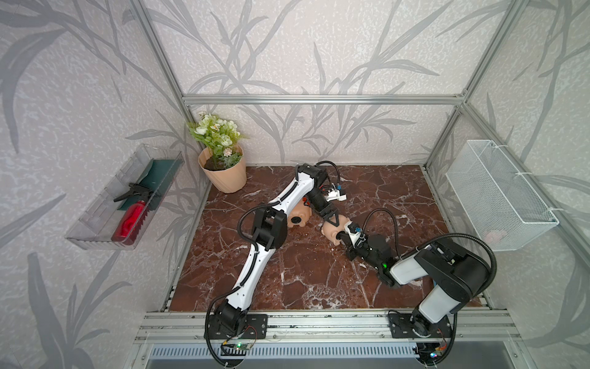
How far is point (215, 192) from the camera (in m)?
1.111
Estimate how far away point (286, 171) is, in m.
1.212
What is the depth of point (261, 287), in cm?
83.6
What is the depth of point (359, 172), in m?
1.201
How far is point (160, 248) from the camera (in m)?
0.859
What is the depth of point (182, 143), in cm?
100.4
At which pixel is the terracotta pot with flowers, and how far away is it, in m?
(223, 163), 1.001 m
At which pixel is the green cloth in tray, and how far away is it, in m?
(155, 184), 0.725 m
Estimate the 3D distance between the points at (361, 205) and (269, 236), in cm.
54.9
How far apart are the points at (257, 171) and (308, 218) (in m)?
0.428
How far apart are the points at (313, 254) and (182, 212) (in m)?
0.611
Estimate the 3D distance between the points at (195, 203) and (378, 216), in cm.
88.7
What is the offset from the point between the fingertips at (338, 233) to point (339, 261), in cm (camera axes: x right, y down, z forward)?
0.2, 11.0, -0.3
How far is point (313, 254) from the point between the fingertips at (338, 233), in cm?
13.5
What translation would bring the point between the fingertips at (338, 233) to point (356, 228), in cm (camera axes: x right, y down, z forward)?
4.4, -4.6, -12.6
